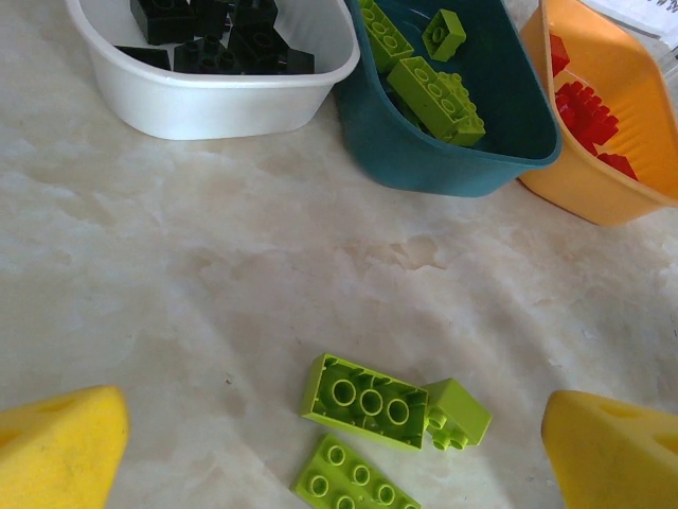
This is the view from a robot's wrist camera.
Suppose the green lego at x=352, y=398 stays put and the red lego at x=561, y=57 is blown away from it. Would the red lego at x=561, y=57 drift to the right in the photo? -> Yes
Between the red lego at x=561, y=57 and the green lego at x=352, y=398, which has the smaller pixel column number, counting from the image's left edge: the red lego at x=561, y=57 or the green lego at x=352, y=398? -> The green lego
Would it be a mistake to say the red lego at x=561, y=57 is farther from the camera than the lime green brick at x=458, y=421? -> No
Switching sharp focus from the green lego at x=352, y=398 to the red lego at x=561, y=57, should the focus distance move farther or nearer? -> Farther
